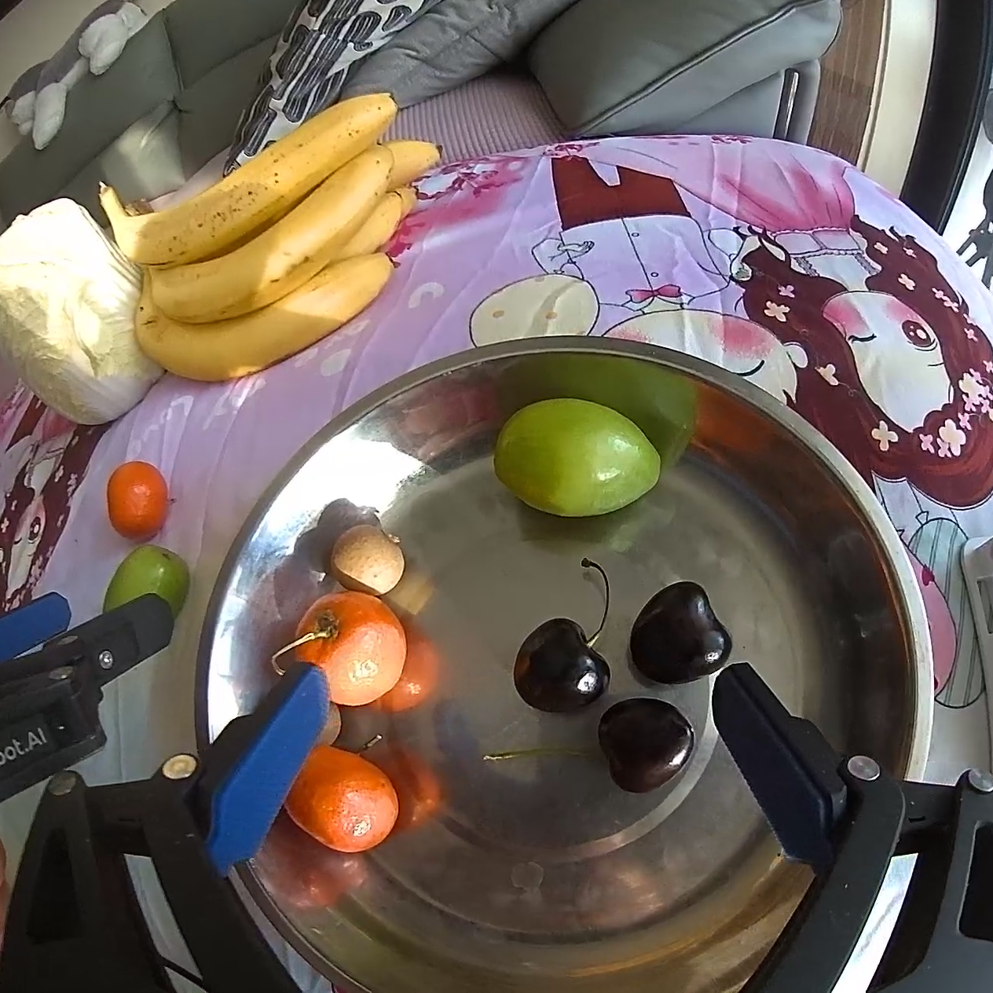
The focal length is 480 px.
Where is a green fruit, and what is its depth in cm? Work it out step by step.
Position in the image: (577, 457)
Edge pixels: (493, 457), (660, 457)
Span in pixels = 660 - 493 = 167 px
Physical span ≈ 5.5 cm
Distance = focal length · physical span / span in pixels = 480 · 5.5 / 167 = 15.8 cm
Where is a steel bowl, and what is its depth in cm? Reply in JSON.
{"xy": [901, 601], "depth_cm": 10.7}
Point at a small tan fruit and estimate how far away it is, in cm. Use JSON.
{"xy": [367, 559], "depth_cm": 15.3}
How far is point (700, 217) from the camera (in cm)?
22.9
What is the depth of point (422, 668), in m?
0.157
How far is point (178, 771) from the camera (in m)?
0.060
